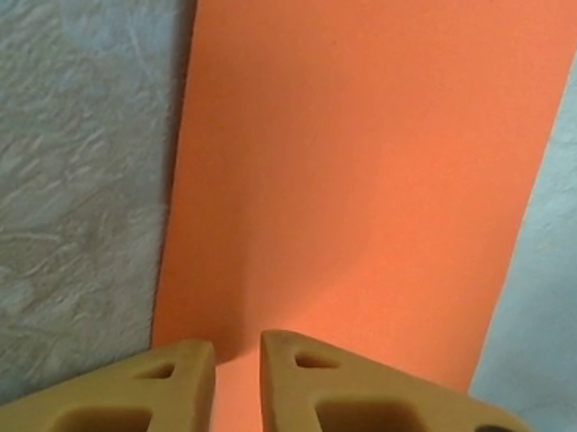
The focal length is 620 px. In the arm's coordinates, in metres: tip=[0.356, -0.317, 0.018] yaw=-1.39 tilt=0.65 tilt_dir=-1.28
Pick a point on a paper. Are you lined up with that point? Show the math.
Paper: at (387, 77)
Where the gripper would land, going straight down: (222, 353)
Offset right in the image ≈ 0.030 m
Offset up in the image ≈ 0.040 m
Image right, in the arm's axes = (cos(yaw), sin(yaw)) = (cos(-1.39), sin(-1.39)) = (0.180, -0.984)
Image up, in the arm's axes = (-sin(yaw), cos(yaw)) = (0.984, 0.180)
Move = offset right × image right + offset up × image up = 0.030 × (0.180, -0.984) + 0.040 × (0.984, 0.180) = (0.045, -0.022) m
Goal = tip + move = (0.356, -0.317) + (0.045, -0.022) = (0.401, -0.339) m
Length of the move = √(0.045² + (-0.022)²) = 0.050 m
Lined up (within 0.02 m)? 0.050 ≥ 0.02, so no
